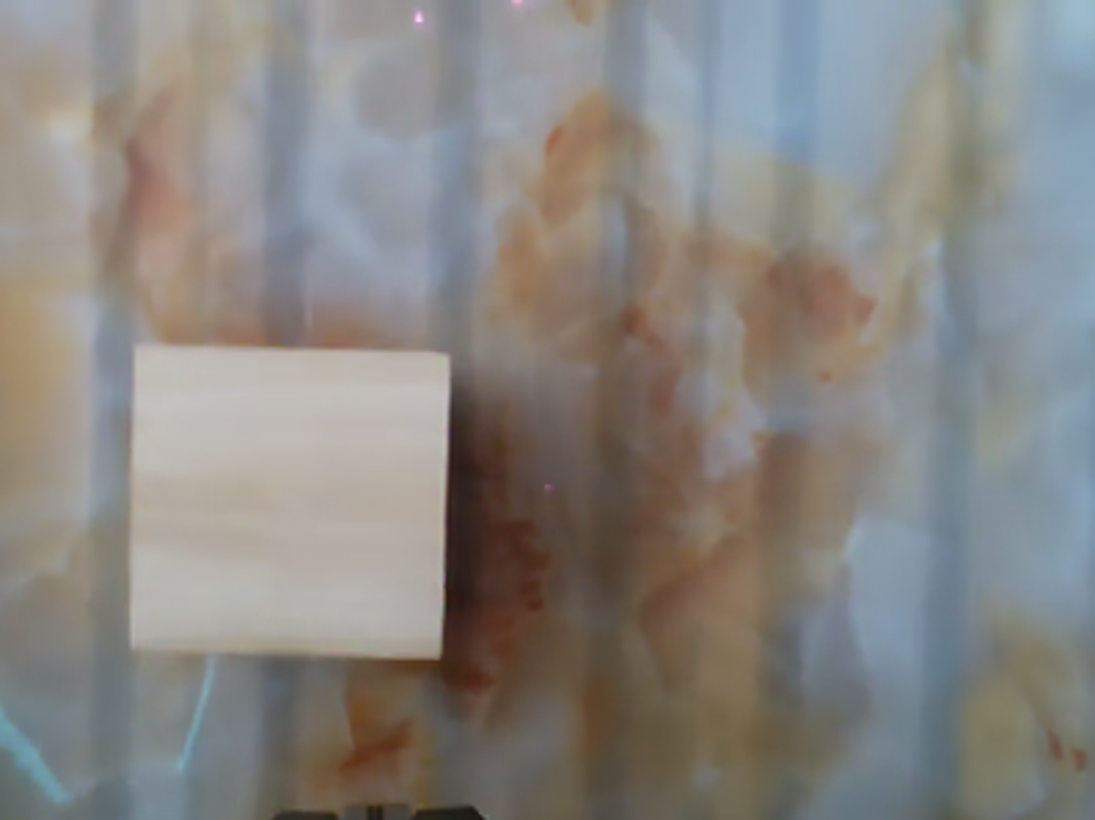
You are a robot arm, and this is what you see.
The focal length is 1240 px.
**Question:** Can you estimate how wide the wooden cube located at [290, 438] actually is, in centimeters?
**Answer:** 5.9cm or so.

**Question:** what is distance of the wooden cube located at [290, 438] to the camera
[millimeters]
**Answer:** Looks like 236mm.

